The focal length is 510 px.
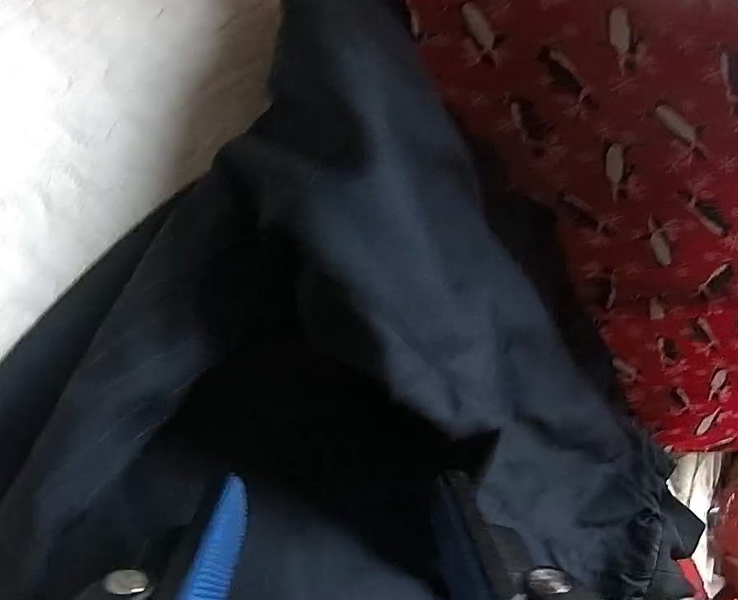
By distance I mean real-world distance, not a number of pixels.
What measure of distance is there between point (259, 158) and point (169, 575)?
0.12m

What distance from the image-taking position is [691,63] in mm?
273

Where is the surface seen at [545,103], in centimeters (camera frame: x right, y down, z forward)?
(13.2, -14.9, 34.6)

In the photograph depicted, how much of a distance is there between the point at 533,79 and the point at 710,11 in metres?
0.15

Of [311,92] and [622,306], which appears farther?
[622,306]

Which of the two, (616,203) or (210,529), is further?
(616,203)

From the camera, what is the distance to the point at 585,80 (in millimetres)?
319

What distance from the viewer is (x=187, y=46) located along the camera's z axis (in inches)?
8.23

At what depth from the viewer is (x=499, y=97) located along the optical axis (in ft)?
1.17

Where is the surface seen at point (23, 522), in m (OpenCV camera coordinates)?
(-0.081, 0.050, 0.090)

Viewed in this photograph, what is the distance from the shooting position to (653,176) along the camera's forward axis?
1.136 feet

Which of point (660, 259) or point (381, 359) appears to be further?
point (660, 259)

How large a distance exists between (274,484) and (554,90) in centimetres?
32.7

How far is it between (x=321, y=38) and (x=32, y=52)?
118mm

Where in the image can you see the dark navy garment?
[347, 275]

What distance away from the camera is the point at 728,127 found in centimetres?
29.0

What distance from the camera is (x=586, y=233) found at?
0.41 meters

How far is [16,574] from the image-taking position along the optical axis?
0.08 m
